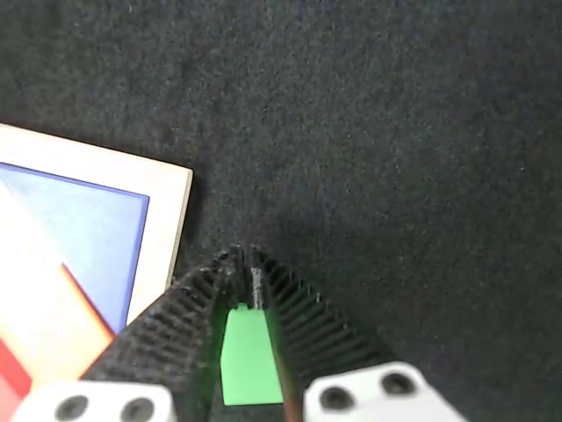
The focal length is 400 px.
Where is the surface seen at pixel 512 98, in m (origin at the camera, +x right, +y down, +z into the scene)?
(0.077, -0.035, 0.130)

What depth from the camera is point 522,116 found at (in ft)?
0.43

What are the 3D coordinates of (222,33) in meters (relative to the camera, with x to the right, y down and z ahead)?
(-0.017, -0.053, 0.125)

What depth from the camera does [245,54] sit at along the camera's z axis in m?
0.13

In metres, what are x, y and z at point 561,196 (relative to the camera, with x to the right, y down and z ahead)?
(0.096, -0.003, 0.135)

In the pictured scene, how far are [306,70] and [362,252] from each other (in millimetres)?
62

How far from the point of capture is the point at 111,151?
0.413ft

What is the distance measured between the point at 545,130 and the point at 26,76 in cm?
16.8

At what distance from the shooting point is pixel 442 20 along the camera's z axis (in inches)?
4.95

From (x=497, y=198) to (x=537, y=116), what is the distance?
0.096 ft

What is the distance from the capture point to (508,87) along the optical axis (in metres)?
0.13

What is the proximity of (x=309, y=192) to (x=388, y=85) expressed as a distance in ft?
0.14

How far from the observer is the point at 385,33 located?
0.13 metres

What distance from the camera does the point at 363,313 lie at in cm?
13.8

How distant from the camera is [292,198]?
13.2 cm

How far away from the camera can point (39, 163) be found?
125mm

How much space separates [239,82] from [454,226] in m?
0.09
